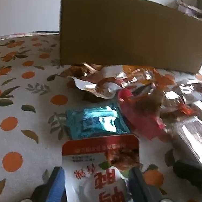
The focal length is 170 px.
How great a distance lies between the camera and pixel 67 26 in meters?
0.225

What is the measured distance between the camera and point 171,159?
15.2cm

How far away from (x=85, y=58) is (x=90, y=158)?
184mm

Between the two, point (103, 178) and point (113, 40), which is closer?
point (103, 178)

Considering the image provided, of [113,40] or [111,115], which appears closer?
[111,115]

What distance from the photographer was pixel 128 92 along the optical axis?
18.7 centimetres

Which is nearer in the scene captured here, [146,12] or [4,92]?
[4,92]

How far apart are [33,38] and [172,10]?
0.315 m

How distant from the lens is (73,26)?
22.6cm

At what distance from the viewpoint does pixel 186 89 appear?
0.238 meters

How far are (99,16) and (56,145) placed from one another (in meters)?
0.188

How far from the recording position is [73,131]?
153 mm

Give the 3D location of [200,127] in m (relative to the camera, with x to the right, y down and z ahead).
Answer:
(0.114, 0.026, 0.163)

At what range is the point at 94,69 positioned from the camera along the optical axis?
22.9 cm

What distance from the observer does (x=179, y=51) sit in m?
0.292

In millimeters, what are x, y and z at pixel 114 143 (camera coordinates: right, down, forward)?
(11, 35, 132)

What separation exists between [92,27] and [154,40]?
0.110 meters
